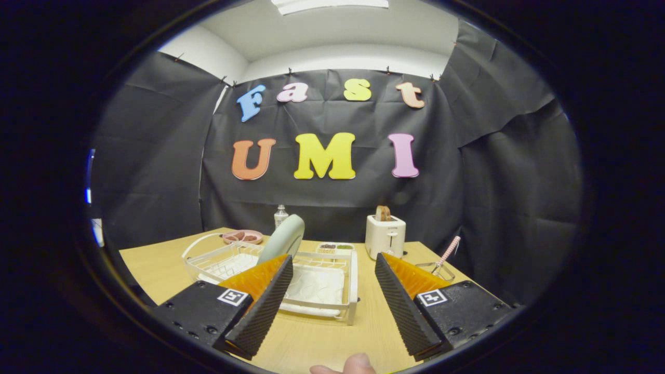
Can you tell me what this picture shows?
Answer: A two-jawed gripper is held over a wooden table with a toaster, a white rack and a few other kitchen items, in front of black sheeting decorated with colourful letters.
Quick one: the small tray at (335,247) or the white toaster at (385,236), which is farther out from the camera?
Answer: the small tray
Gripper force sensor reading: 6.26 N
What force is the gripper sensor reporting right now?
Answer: 6.26 N
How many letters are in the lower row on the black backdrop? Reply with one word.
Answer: Three
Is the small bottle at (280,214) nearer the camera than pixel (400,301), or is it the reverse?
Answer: pixel (400,301)
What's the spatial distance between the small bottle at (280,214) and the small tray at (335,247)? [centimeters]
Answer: 28.5 centimeters
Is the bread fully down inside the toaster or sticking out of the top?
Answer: Sticking out of the top
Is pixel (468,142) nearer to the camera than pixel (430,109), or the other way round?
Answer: pixel (468,142)
